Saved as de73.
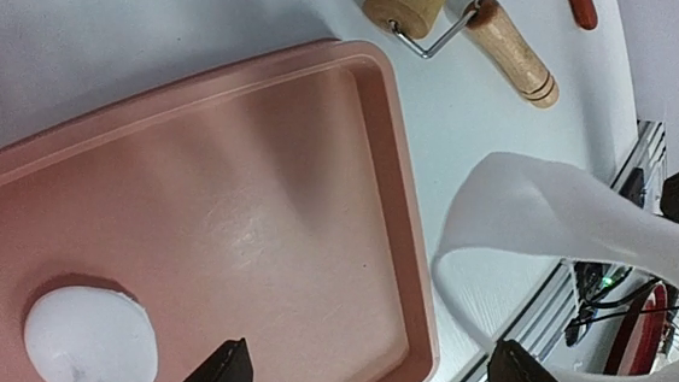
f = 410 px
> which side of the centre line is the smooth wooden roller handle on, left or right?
right
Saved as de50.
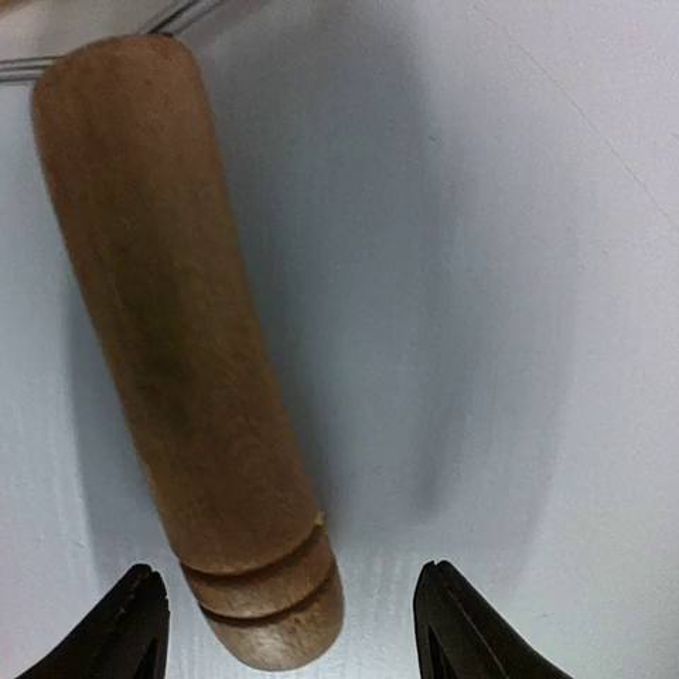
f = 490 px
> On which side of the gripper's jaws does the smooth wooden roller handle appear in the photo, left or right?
left
